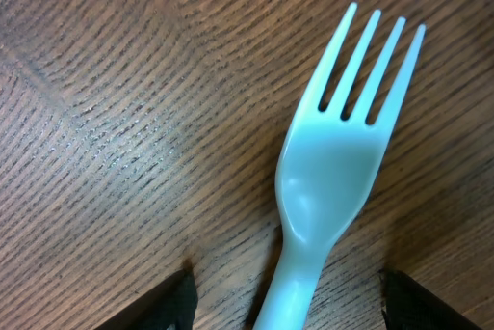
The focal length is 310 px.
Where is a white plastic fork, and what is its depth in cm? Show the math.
Position in the image: (333, 151)
Edge pixels: (278, 164), (367, 197)
Apparent size = √((367 - 278)² + (197 - 164)²) = 95 px
True size ≈ 2.6 cm
Depth = focal length × true size / apparent size = 310 × 2.6 / 95 = 8.5 cm
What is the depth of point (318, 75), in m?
0.077
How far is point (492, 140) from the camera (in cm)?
8.4
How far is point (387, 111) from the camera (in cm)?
8.0
